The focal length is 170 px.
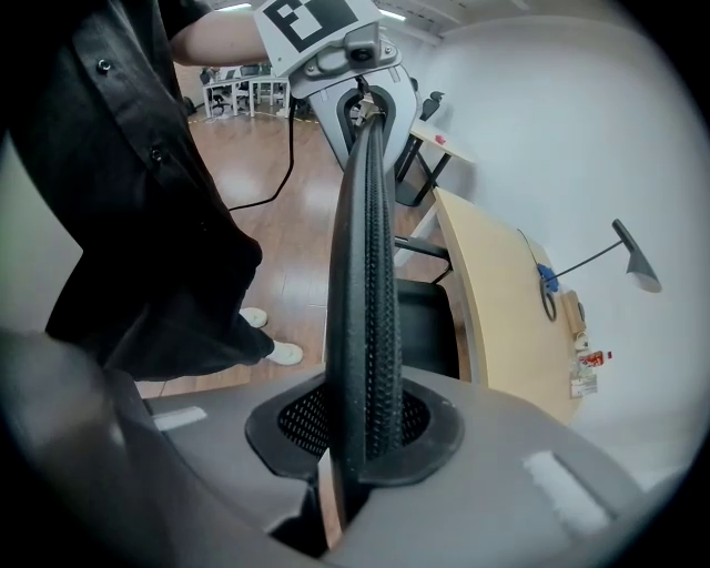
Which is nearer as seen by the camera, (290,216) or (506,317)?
(506,317)

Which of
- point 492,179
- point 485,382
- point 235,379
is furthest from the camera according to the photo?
point 492,179

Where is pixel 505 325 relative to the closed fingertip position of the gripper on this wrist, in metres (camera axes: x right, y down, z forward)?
(0.410, 0.075, 0.260)

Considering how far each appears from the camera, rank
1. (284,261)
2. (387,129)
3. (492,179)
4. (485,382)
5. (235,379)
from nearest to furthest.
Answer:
(387,129) < (485,382) < (235,379) < (284,261) < (492,179)

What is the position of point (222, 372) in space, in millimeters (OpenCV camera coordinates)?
(-770, 523, 712)

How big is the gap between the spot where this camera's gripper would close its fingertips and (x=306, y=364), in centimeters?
92.9

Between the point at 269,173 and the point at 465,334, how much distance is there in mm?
2385

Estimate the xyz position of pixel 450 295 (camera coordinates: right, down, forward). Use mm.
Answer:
(809, 145, 1367)

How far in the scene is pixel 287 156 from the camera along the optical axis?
1.60 meters

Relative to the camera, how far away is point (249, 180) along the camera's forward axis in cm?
131.1

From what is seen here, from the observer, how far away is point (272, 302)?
96.1 cm

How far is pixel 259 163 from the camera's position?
4.752 ft

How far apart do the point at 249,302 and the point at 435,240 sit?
170.4cm

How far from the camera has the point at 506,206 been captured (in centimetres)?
110.9

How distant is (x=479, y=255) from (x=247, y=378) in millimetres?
1207

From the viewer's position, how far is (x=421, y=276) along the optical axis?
135.6 centimetres

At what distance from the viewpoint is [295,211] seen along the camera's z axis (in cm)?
128.5

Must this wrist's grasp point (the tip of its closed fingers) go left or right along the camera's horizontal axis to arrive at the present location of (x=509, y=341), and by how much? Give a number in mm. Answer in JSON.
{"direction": "right", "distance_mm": 417}

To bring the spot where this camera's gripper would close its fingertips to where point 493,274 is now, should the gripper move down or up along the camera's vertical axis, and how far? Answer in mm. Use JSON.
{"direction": "up", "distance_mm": 68}

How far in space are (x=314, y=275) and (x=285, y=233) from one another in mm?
416

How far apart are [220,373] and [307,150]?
7.828 feet

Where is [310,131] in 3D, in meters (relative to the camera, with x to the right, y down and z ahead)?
(-0.754, -2.261, 2.005)

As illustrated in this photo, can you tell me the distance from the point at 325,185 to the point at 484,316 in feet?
5.48

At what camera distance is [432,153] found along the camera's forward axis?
2.17 meters

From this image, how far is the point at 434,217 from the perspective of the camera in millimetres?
642

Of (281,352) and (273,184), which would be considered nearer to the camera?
(281,352)

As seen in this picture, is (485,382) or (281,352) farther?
(281,352)
